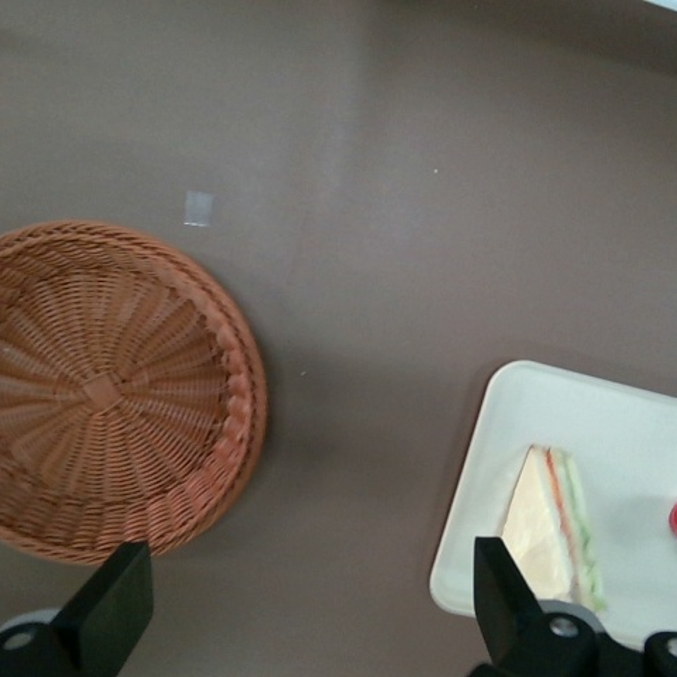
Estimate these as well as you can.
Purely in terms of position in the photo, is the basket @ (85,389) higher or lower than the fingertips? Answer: In the photo, the basket @ (85,389) appears higher than the fingertips.
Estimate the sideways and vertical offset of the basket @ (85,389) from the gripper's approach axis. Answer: Shift 8.9 inches to the left and 1.6 inches down.
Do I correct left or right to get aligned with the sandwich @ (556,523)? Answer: Looks like right.
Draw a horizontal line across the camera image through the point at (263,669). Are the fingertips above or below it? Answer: The fingertips appear above the point at (263,669) in the camera image.
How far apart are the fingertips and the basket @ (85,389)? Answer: Close to 15.7 inches.
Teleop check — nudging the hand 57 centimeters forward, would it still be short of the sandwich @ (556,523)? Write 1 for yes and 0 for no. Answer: 0
